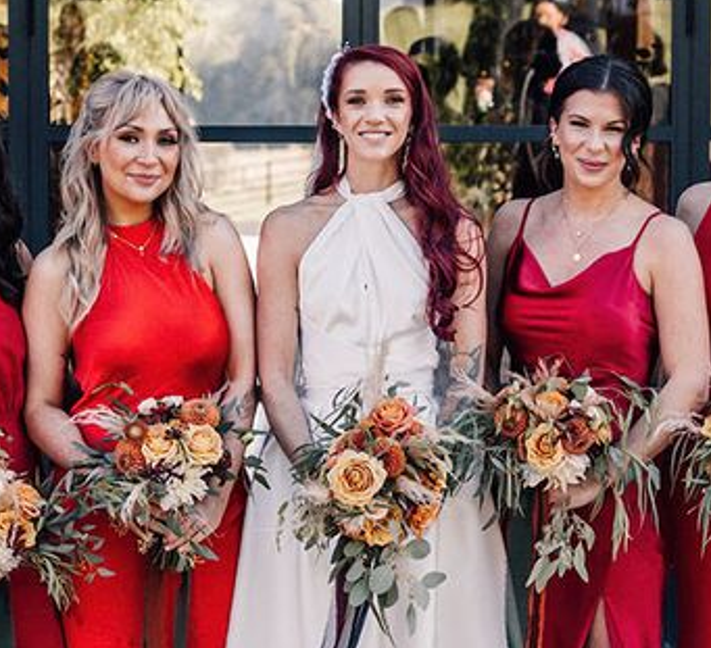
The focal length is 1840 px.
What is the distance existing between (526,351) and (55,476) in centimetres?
103

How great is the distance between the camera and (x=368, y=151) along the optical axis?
156 inches

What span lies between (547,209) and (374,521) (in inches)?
36.4

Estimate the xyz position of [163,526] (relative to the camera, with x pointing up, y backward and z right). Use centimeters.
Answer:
(-40, -367, -38)

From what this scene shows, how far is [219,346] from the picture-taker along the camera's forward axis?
3.94m

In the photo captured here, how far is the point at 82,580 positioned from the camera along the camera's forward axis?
12.6 ft

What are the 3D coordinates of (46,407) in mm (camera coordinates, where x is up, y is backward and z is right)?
(-176, -3902, -653)

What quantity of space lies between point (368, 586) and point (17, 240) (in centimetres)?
115

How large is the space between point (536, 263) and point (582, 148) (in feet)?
0.89

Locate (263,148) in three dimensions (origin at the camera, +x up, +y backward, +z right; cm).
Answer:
(59, -614, -31)

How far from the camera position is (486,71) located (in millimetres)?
6090

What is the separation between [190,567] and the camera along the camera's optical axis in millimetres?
3802

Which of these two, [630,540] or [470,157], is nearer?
[630,540]

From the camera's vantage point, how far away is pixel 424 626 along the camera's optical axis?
3884 millimetres

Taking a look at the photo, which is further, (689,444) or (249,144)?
(249,144)

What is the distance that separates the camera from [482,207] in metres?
6.19

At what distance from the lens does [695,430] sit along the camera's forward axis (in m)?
3.71

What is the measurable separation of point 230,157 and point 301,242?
2213 mm

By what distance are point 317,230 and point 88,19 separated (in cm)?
230

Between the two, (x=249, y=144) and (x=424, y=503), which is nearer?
(x=424, y=503)

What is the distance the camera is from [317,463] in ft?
11.8
